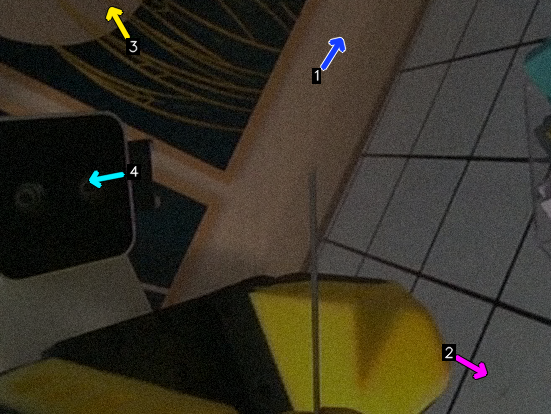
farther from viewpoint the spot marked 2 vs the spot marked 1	the spot marked 1
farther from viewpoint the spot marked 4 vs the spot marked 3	the spot marked 3
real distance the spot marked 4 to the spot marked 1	642 mm
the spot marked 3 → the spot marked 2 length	539 mm
